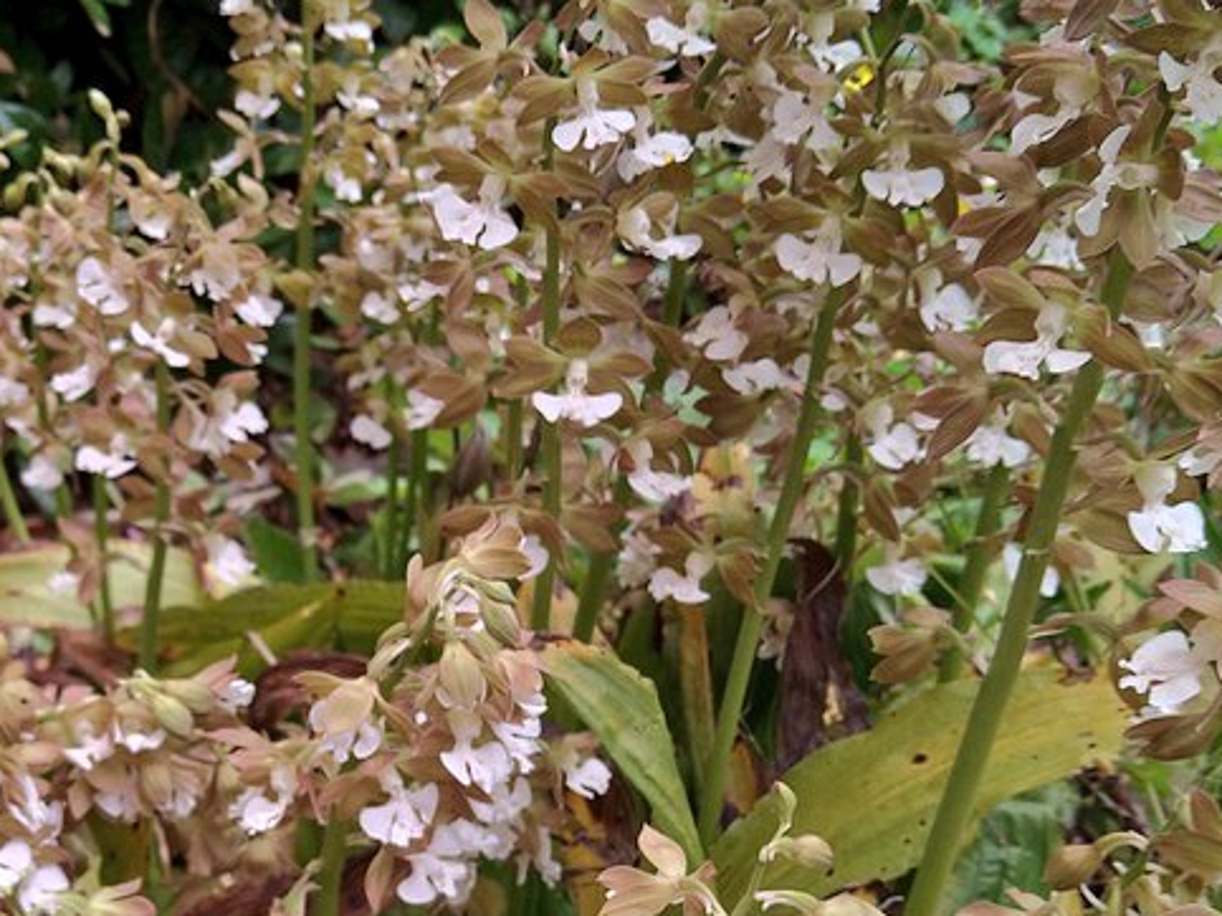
how far away is the green flower stem @ (985, 707) from the camera in this shot
[inches] No need to be exact. Answer: around 20 inches
Who is nearer to the camera, the surface at (1089, 130) or the broad green leaf @ (917, 773)? Answer: the surface at (1089, 130)
Looking at this photo, is the surface at (1195, 332) farther from the camera than the brown withered leaf @ (818, 661)? True or false? Answer: false
Work out how far the broad green leaf @ (917, 773) is from the green flower stem @ (985, 707). [inches] No need to be exact. Answer: around 3 inches
depth from camera for the surface at (666, 208)
[inches] No need to be exact. Answer: around 21 inches
From the brown withered leaf @ (818, 661), how far is the surface at (1089, 130)? [inches] No need to be exact. Answer: around 7 inches
Tell me if the surface at (532, 231) is nearer to the camera than 10 inches. True or false? Answer: false
